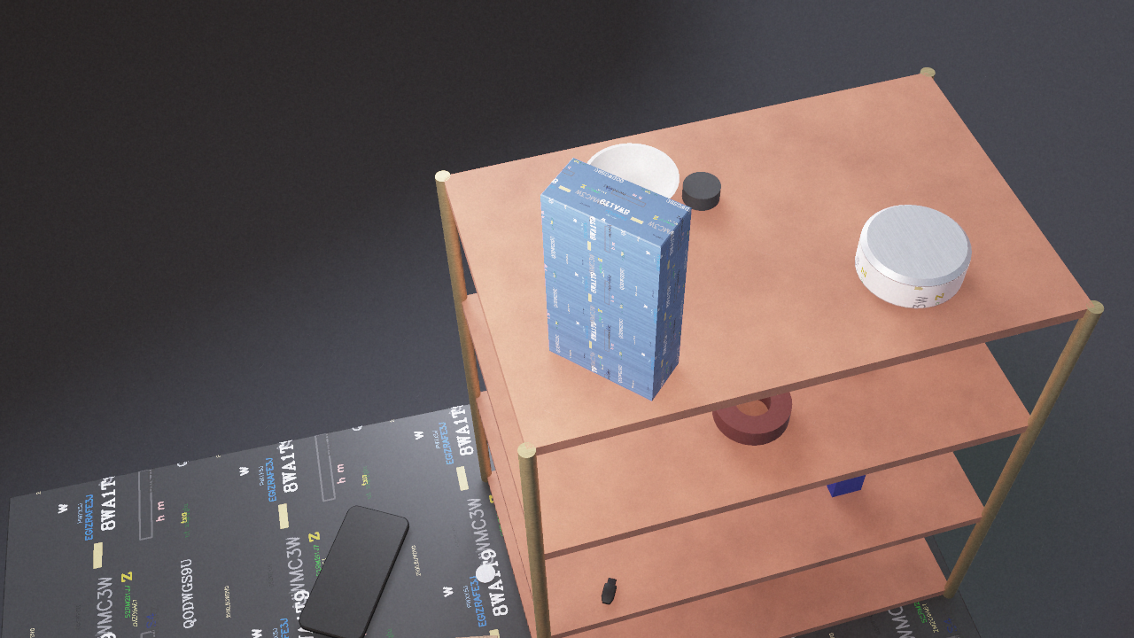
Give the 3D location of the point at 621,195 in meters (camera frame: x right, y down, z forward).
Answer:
(0.036, -0.081, 0.789)

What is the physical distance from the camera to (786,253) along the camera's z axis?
98.1 centimetres

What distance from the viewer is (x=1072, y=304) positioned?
94.3cm

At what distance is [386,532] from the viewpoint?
1.392 metres

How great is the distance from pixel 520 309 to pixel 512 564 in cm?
49.8

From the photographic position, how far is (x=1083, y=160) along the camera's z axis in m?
2.883

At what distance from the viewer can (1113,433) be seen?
2413 millimetres

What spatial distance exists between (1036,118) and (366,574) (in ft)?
7.428

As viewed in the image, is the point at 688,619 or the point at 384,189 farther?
the point at 384,189

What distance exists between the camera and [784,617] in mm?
1314

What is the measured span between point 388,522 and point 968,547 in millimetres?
639

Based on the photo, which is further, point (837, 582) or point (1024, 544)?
point (1024, 544)

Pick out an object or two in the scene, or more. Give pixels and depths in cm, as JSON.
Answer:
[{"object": "coin", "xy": [485, 573], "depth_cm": 136.4}, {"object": "box", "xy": [614, 276], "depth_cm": 80.9}]

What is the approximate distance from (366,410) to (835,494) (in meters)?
1.446

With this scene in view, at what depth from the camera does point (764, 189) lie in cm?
102.6

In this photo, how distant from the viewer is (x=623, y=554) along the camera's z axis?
118.3 centimetres

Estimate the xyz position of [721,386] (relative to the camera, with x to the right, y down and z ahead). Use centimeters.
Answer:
(11.5, 5.1, 90.2)

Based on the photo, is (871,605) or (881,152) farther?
(871,605)
